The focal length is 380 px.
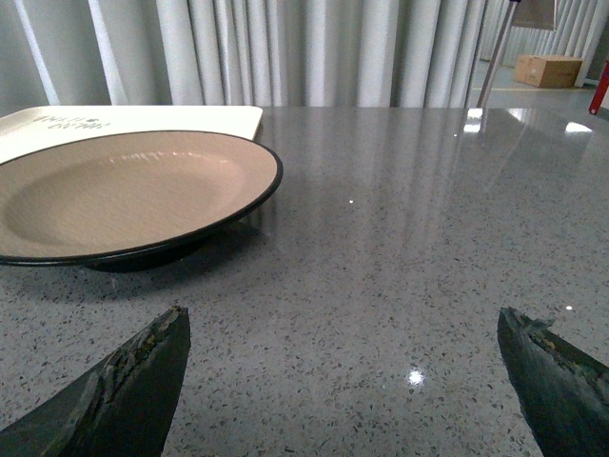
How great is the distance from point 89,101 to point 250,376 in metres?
0.72

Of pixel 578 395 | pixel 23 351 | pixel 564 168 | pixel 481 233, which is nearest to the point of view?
pixel 578 395

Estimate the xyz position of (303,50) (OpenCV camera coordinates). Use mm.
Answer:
(-3, -325, 672)

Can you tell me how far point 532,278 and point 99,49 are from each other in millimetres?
766

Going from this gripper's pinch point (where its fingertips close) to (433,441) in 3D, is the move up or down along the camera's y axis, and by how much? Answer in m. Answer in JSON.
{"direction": "down", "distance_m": 0.064}

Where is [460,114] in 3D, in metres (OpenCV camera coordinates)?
(0.263, -0.201, 0.639)

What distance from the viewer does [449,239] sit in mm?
297

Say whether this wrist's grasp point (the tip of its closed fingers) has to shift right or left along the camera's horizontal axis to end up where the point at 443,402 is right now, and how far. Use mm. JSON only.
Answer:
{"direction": "right", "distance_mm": 55}

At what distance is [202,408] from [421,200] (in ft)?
0.88

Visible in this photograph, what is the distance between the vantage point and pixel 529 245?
0.945 feet

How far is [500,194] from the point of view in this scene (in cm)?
37.1

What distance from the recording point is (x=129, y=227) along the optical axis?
0.27 metres

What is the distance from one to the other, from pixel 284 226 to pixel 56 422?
0.26 metres

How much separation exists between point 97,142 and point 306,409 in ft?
1.00

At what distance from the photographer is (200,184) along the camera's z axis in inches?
12.75

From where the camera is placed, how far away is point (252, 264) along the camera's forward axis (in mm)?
264

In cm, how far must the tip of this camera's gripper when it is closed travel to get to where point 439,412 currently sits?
10.2

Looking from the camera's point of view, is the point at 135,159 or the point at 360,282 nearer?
the point at 360,282

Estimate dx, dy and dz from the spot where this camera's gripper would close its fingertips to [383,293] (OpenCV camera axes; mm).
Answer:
(42, 16, 138)

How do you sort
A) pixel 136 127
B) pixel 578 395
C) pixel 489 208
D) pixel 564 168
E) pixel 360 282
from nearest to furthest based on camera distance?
1. pixel 578 395
2. pixel 360 282
3. pixel 489 208
4. pixel 564 168
5. pixel 136 127

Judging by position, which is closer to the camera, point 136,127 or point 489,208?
point 489,208

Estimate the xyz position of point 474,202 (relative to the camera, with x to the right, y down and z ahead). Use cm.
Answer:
(16.0, -2.9, 35.6)

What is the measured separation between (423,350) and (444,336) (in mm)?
18

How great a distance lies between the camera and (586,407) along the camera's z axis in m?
0.07

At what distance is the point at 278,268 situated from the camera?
260mm

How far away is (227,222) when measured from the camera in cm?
22.5
